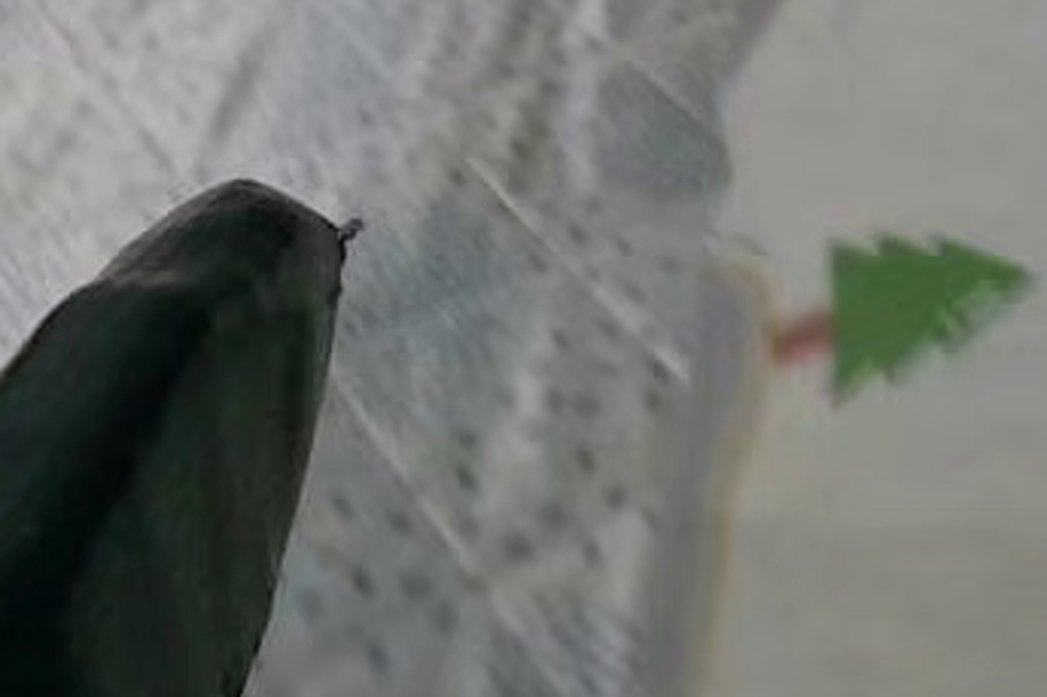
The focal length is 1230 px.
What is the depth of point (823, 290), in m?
0.282
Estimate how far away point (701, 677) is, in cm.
24.6
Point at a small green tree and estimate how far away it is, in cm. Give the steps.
Position in the image: (902, 299)
Endpoints: (832, 319), (993, 319)
Span in the image = 993 - 832 = 161 px
Real span: about 3.6 cm
Distance from the camera = focal length * real span / span in the image = 1230 * 3.6 / 161 = 27.5 cm
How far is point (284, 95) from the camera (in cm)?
50.9
